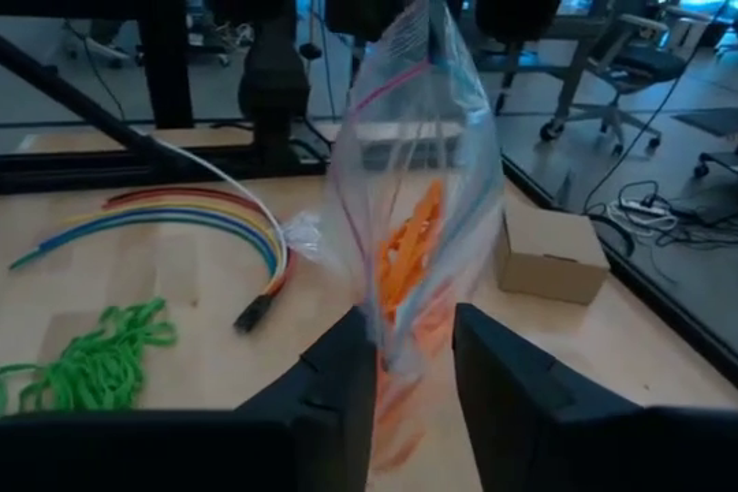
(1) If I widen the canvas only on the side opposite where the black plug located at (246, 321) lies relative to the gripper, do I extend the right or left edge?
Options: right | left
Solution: right
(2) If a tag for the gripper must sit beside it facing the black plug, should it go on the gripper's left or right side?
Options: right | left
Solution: left
